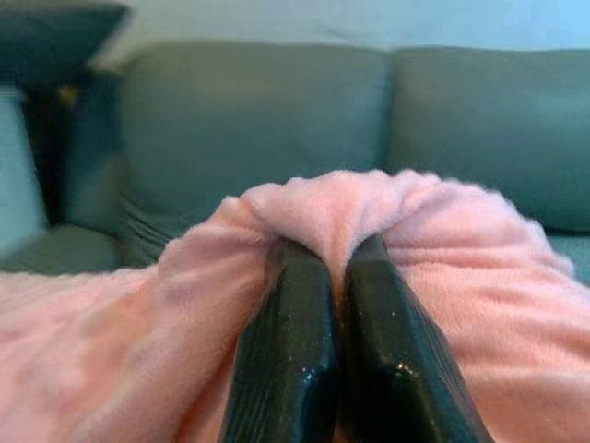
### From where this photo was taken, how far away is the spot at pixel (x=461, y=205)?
0.123 metres

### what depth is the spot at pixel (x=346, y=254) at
0.082 metres

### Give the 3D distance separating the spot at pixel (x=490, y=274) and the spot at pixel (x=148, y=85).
0.794 metres

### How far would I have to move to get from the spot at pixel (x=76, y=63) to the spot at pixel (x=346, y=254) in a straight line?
0.855 metres

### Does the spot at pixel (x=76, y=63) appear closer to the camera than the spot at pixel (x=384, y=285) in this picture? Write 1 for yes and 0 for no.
0

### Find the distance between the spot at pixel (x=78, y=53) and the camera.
0.723 metres

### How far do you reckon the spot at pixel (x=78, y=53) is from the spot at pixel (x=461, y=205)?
0.827 metres

